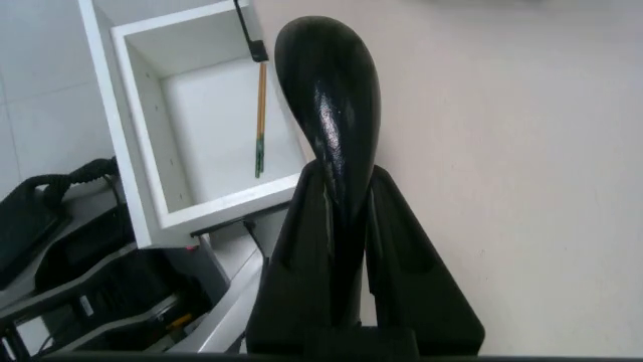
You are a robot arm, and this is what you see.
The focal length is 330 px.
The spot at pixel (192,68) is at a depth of 25 in.
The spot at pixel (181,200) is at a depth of 22 in.
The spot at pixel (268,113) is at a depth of 26 in.
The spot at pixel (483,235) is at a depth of 9 in.
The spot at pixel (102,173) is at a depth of 30 in.
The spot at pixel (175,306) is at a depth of 32 in.
